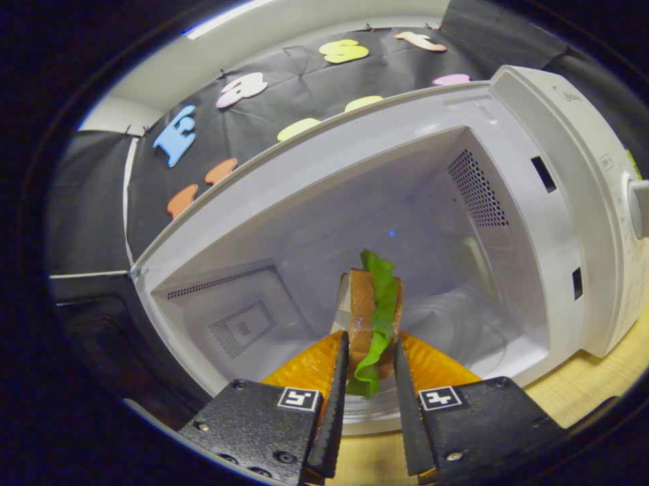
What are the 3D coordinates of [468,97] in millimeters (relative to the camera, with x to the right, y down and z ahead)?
(74, -95, 73)

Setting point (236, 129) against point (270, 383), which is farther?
point (236, 129)

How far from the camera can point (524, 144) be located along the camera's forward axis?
6.8 centimetres

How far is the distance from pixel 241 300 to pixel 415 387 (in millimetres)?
241

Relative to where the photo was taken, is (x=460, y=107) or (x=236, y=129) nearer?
(x=460, y=107)

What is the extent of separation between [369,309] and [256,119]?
2.462ft

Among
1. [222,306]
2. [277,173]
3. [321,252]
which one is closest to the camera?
[277,173]

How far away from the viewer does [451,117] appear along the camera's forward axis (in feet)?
0.264

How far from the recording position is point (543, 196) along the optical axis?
0.226 ft

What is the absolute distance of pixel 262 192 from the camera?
109 mm

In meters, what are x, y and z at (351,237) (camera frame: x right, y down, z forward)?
(0.044, -0.011, 0.352)

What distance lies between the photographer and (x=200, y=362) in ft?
0.467

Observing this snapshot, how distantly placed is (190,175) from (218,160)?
0.132 metres

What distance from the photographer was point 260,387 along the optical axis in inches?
2.55

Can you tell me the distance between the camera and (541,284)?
76 mm

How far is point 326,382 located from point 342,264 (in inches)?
11.22

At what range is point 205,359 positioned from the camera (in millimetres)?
151

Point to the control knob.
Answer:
[642, 208]
